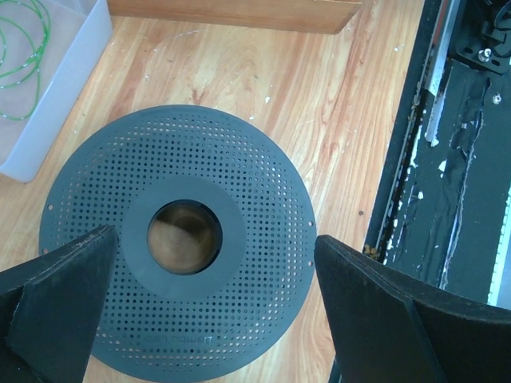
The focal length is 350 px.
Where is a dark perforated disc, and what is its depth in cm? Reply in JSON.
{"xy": [189, 326], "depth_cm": 23.8}
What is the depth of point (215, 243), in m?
0.27
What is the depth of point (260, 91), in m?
0.35
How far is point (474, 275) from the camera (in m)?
0.35
